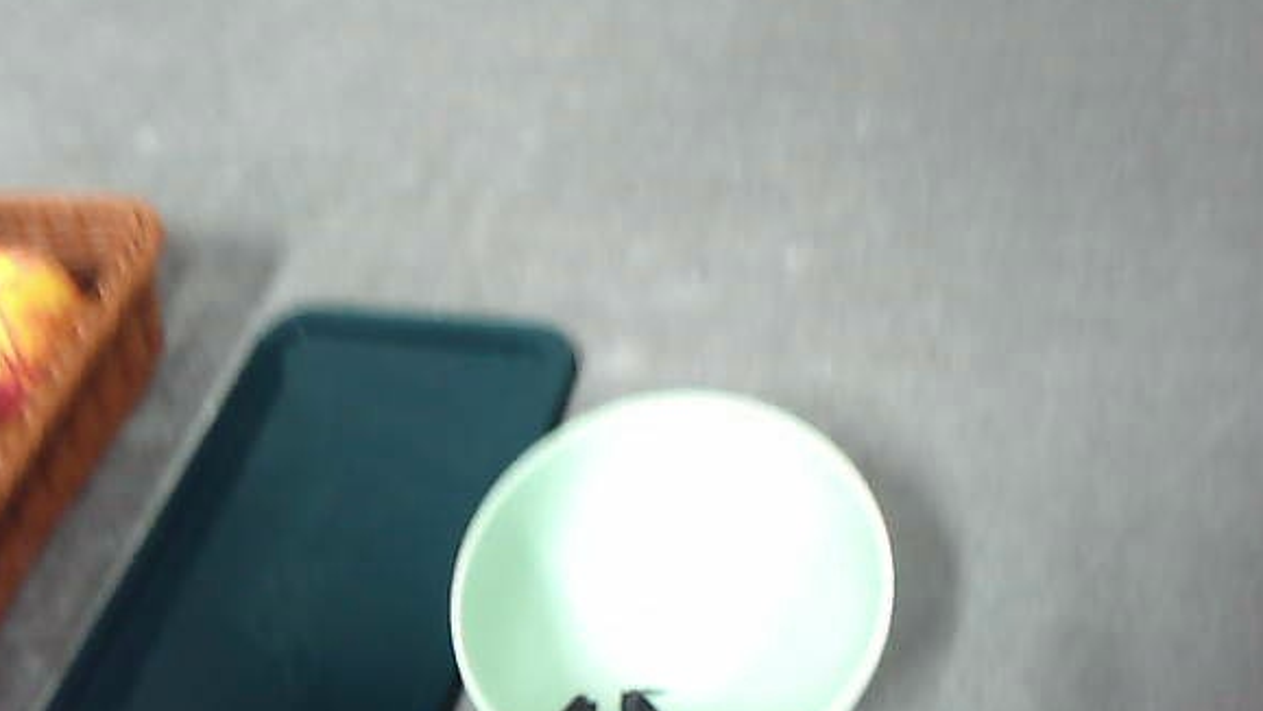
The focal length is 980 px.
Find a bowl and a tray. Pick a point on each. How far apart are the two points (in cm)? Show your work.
Bowl: at (675, 581), depth ≈ 36.4 cm
Tray: at (282, 688), depth ≈ 37.2 cm
Gap in the image plane ≈ 15.3 cm
Depth gap = 37.2 − 36.4 = 0.8 cm
Distance = √(gap in the image plane² + depth gap²) = √(15.3² + 0.8²) = 15.3 cm
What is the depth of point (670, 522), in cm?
37.6
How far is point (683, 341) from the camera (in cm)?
41.9
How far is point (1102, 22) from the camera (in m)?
0.458
